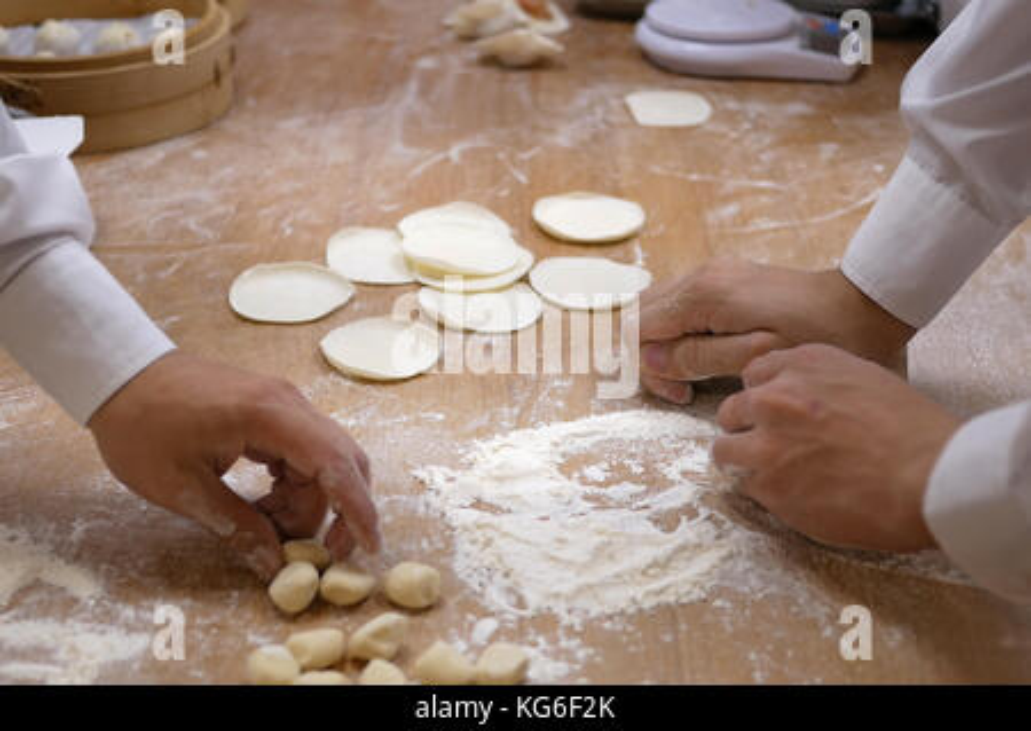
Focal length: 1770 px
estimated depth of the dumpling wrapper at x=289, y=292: 113.6 centimeters.
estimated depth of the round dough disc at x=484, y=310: 112.1 centimeters.
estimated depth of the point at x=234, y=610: 87.8 centimeters.
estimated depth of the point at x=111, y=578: 89.6 centimeters.
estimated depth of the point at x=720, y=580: 89.8 centimeters.
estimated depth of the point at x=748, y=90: 146.9 centimeters.
